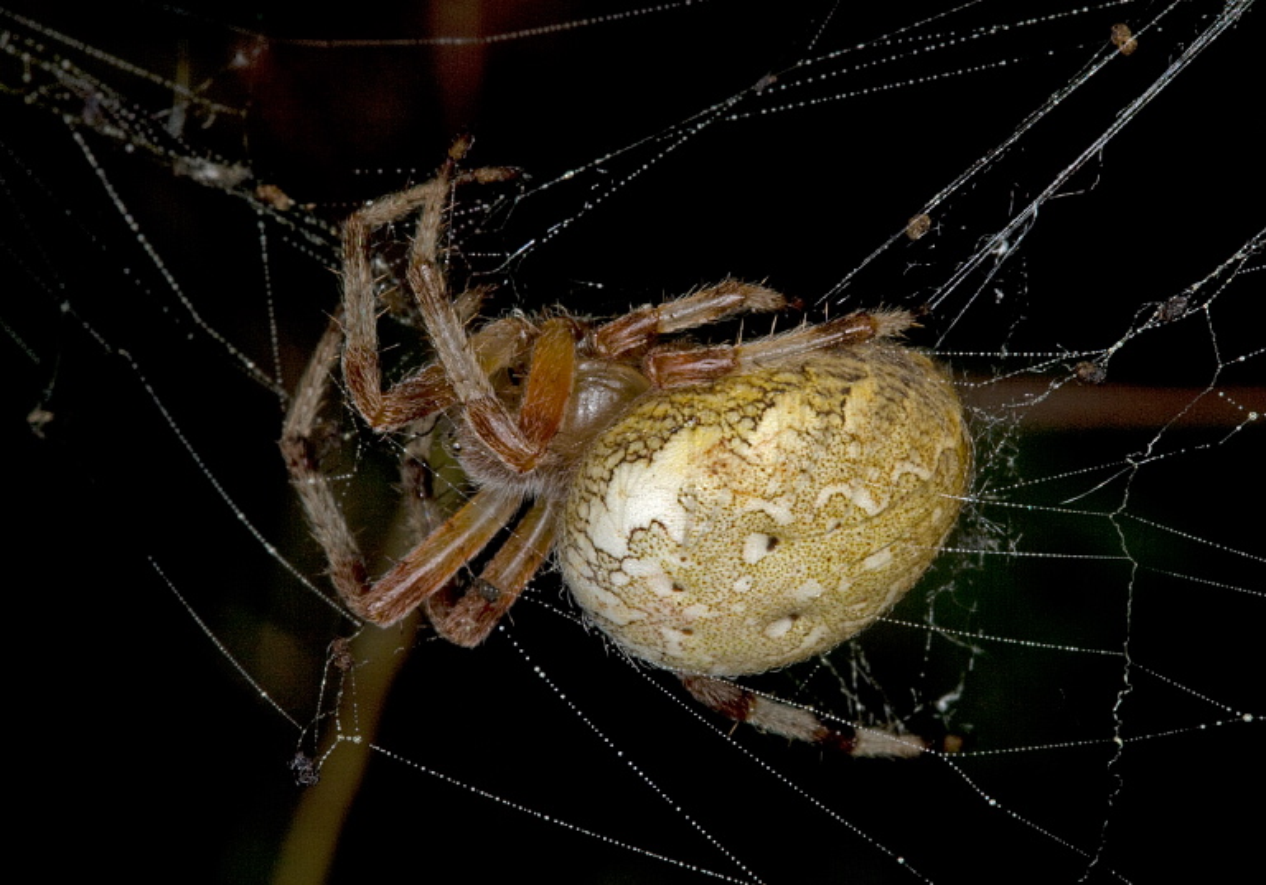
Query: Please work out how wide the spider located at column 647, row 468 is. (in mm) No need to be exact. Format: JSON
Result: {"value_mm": 12}
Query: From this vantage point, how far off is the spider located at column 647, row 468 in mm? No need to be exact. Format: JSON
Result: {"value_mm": 33}
